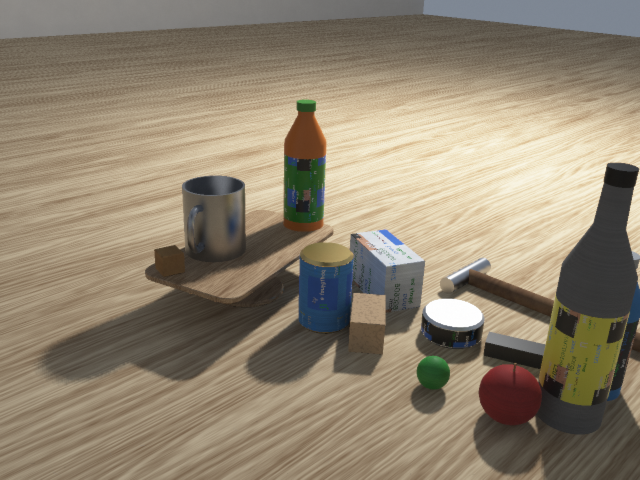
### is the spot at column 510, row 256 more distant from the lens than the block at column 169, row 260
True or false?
True

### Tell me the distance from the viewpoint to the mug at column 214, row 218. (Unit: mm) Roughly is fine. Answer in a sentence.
The depth of the mug at column 214, row 218 is 917 mm.

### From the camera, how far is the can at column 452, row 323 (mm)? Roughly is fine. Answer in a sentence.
The photo places the can at column 452, row 323 at a depth of 884 mm.

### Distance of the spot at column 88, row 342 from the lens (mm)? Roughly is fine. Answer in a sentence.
From the lens, the spot at column 88, row 342 is about 875 mm away.

